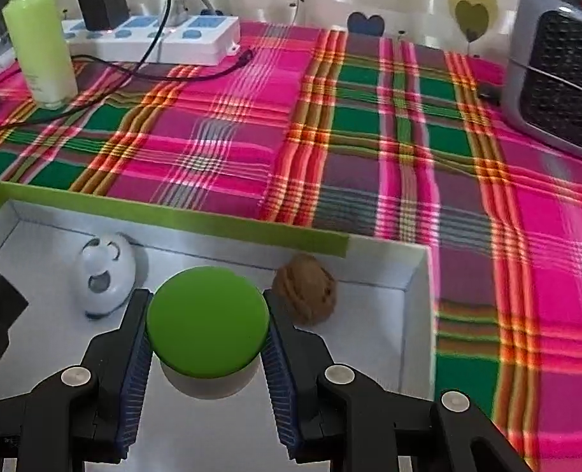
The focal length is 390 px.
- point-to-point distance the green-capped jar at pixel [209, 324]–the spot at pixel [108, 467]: 95 millimetres.
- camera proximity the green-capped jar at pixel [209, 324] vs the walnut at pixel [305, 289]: The green-capped jar.
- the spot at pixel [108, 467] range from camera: 131 millimetres.
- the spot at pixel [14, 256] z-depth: 192 millimetres.
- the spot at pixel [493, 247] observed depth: 214 millimetres.
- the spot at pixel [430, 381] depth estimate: 129 millimetres.
